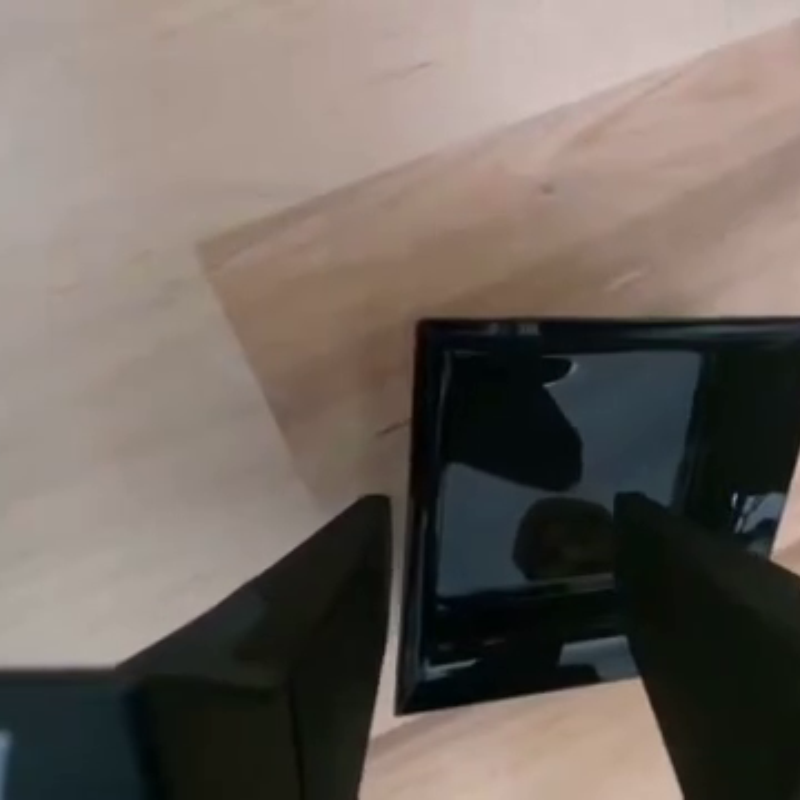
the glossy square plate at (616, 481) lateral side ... right
